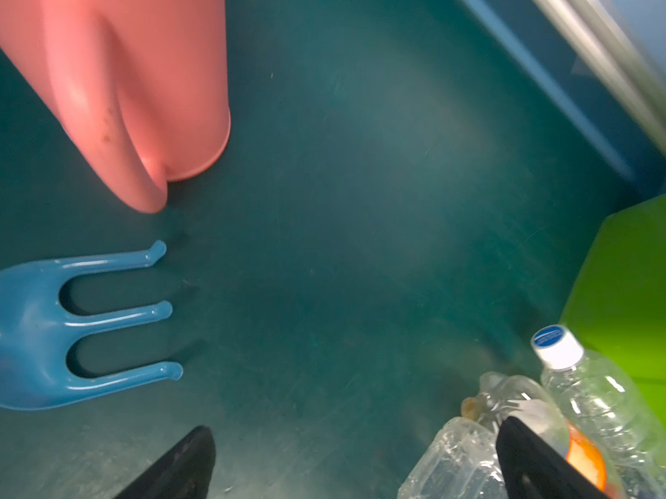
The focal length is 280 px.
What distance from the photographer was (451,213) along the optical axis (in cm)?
26.2

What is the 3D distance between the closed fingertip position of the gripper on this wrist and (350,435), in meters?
0.114

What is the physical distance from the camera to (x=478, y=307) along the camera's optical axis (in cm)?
24.5

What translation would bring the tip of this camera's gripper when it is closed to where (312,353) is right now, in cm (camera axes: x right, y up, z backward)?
(-1.9, -0.9, -10.2)

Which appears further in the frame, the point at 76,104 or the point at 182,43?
the point at 182,43

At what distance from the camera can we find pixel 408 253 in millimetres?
236

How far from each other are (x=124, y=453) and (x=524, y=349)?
1.029 ft

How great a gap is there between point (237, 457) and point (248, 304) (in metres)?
0.085

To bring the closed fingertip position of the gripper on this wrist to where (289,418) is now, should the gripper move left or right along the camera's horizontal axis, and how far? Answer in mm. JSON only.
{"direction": "left", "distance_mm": 33}

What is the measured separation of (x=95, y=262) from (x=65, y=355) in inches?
1.86

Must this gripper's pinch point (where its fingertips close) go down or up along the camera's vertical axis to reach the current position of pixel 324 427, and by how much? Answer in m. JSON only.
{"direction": "down", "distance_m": 0.054}

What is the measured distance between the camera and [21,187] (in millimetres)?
169

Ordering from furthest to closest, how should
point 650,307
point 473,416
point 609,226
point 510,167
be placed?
point 609,226, point 510,167, point 650,307, point 473,416

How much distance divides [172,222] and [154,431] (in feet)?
0.376

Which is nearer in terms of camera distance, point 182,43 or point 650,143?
point 182,43

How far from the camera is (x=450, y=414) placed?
21.0 cm

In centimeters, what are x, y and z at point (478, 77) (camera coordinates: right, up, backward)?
(16.8, 18.2, -32.4)

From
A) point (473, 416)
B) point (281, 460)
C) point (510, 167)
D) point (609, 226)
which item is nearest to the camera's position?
point (281, 460)

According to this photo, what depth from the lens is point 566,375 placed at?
21.1 cm

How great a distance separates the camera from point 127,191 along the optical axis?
12.7 centimetres

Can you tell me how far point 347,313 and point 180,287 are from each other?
11.1cm

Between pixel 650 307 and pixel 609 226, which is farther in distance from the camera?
pixel 609 226

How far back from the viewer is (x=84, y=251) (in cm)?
16.9

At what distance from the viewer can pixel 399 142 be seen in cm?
26.3

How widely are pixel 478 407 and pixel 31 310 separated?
0.916 ft

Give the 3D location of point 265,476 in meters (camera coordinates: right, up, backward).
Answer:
(-0.041, -0.130, -0.164)

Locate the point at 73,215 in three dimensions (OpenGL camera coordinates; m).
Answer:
(-0.147, 0.018, -0.172)
